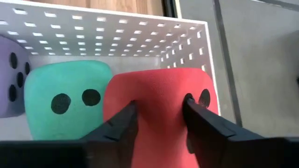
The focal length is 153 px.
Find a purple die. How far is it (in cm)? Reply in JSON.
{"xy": [9, 84], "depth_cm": 13.8}
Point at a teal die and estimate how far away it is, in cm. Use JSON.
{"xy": [66, 102], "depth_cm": 14.0}
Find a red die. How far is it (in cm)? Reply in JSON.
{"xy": [159, 98], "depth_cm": 9.3}
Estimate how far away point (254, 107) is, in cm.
157.3
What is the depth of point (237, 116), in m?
1.479
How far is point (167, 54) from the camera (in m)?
0.243
